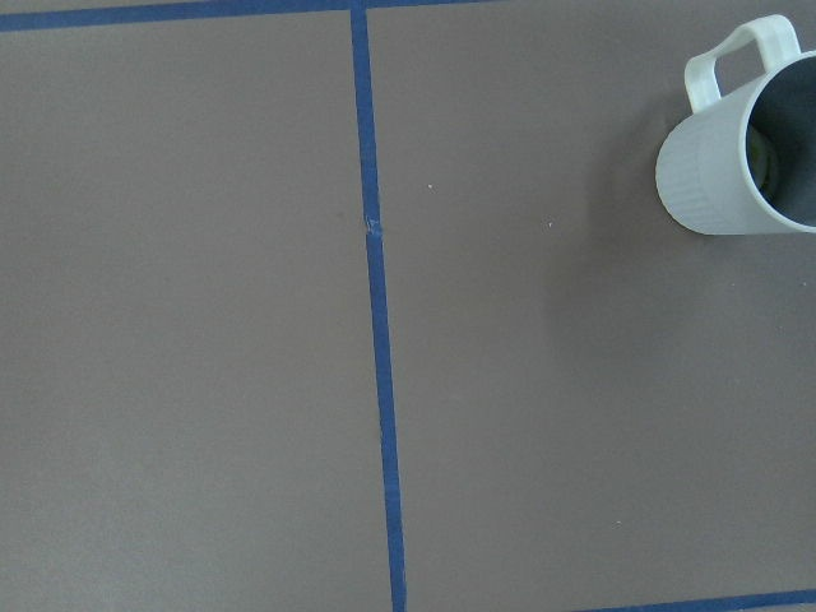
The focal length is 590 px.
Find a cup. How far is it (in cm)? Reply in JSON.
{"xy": [737, 144], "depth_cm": 28.8}
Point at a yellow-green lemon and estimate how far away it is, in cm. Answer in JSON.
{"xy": [761, 151], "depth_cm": 36.7}
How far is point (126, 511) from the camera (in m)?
0.373
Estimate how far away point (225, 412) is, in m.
0.371
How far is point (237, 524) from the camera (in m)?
0.376
